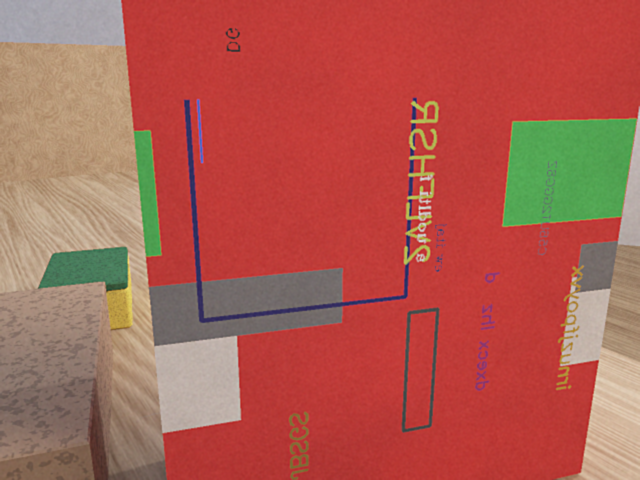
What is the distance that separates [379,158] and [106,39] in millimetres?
4361

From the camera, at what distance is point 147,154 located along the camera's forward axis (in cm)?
15.2

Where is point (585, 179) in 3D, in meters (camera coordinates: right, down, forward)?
(0.096, -0.022, 0.197)

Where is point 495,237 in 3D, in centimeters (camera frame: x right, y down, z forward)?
(6.2, -0.1, 19.2)

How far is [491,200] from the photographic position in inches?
7.40

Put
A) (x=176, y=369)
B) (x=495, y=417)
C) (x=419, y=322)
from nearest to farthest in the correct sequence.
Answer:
(x=176, y=369)
(x=419, y=322)
(x=495, y=417)

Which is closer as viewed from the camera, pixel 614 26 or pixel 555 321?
pixel 614 26

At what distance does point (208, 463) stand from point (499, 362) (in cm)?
11.3

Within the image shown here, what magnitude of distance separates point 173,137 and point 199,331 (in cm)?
6.0

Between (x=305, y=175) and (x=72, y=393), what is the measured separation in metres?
0.13

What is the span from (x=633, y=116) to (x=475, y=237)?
0.07 meters

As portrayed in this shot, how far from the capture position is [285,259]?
0.566 feet

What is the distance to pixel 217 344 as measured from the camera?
0.570 feet

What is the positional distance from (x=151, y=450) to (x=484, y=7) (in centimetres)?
23.1

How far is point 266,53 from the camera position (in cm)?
15.4

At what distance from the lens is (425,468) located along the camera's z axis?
8.37 inches

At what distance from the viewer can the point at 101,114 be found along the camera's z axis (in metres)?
0.99

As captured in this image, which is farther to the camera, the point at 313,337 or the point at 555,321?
the point at 555,321

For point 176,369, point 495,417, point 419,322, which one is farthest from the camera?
point 495,417

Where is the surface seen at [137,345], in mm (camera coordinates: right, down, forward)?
(-119, 69, 355)

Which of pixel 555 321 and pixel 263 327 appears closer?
pixel 263 327

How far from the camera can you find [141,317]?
0.40m

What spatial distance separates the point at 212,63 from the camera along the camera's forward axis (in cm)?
15.1
